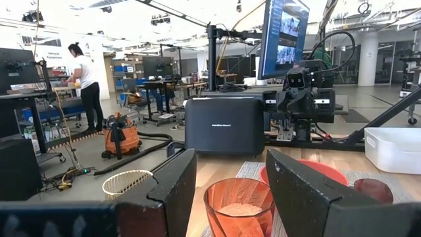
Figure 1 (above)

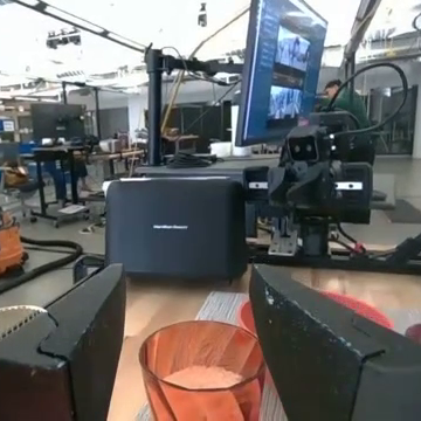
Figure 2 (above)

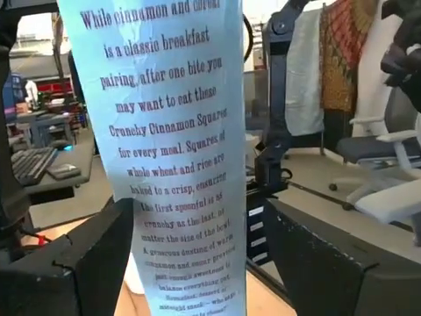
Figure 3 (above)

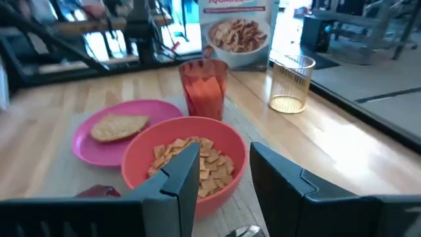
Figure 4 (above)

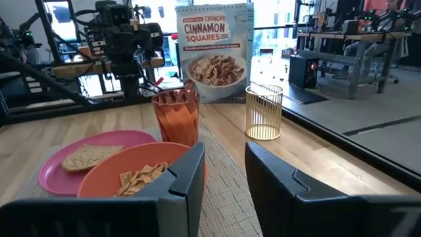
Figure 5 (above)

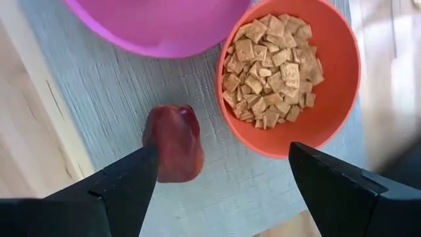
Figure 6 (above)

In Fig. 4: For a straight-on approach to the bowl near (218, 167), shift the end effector 0.0in left and 4.0in down.
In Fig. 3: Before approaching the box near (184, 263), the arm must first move 0.2in left and 1.1in down.
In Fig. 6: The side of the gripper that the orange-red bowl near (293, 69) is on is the right.
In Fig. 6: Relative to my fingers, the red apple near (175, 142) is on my left.
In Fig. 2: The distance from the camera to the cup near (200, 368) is 12.0in.
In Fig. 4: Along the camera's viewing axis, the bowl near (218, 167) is 11.0in out.
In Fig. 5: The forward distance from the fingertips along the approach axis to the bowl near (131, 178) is 6.1in.
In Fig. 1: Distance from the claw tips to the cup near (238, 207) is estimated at 8.6in.
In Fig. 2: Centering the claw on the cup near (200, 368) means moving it 1.1in right and 6.6in down.
